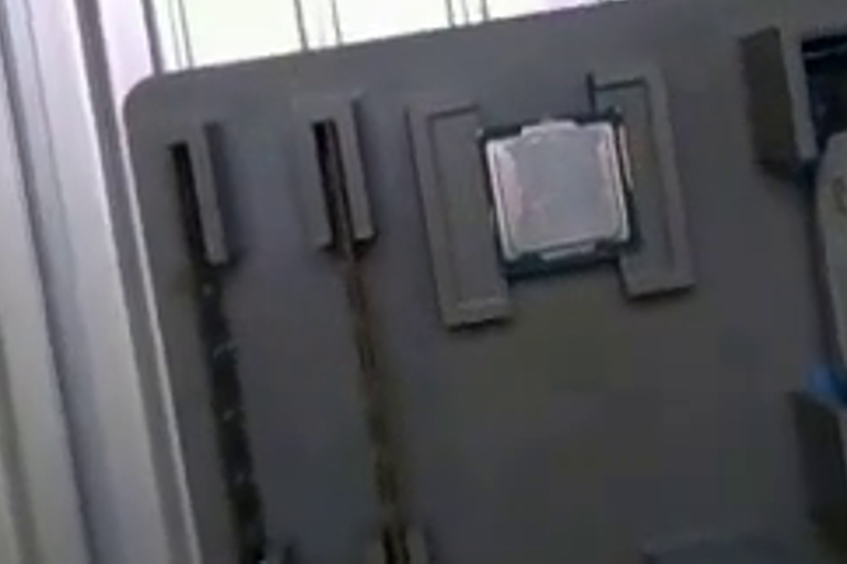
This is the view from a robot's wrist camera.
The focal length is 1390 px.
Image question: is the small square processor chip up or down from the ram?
Up.
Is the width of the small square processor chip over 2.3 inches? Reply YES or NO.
NO.
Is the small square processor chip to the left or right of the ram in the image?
Right.
